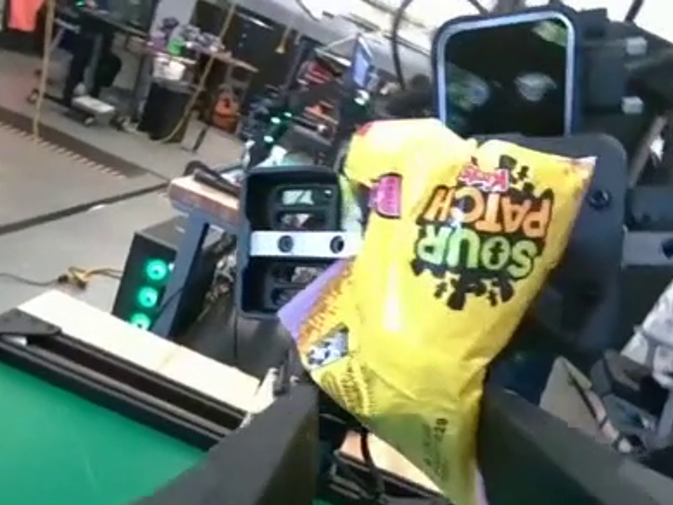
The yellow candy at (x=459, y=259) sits 1.3 inches from the gripper's fingertips.
